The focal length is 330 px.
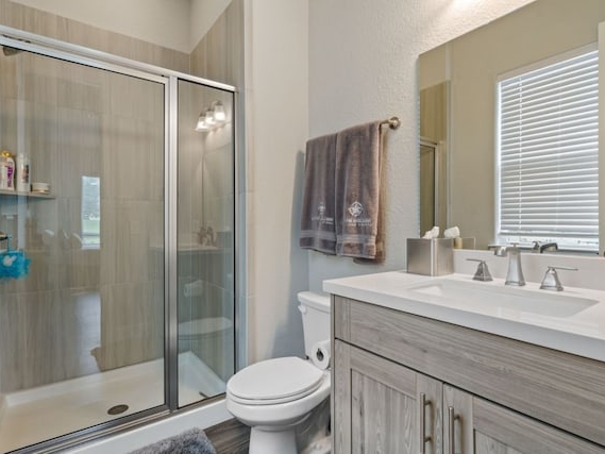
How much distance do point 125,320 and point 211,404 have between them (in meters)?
0.82

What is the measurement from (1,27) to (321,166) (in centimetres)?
153

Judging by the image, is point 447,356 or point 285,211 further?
point 285,211

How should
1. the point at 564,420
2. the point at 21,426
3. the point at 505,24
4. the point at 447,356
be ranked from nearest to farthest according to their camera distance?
the point at 564,420 → the point at 447,356 → the point at 505,24 → the point at 21,426

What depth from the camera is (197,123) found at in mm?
1953

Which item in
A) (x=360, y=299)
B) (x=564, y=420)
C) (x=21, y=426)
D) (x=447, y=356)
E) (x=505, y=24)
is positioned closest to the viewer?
(x=564, y=420)

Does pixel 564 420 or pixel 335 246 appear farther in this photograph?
pixel 335 246

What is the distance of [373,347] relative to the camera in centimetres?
100

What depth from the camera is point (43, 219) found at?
5.96 feet

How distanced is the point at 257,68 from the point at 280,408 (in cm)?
172

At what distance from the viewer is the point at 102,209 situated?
79.8 inches

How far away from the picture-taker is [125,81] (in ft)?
5.92

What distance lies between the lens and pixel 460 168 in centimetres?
134

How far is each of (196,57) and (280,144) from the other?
1.19 metres

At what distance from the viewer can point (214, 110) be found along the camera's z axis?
1.97m

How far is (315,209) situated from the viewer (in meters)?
1.86

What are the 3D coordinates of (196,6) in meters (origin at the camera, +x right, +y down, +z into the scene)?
(-0.82, -1.68, 2.52)

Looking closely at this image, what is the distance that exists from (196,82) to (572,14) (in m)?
1.68

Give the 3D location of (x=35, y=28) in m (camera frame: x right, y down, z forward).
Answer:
(-1.65, -1.23, 2.00)

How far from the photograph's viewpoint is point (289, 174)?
79.2 inches

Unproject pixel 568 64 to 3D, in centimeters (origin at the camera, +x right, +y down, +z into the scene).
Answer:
(83, -51, 107)

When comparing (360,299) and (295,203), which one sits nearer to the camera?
(360,299)

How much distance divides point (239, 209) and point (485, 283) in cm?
128
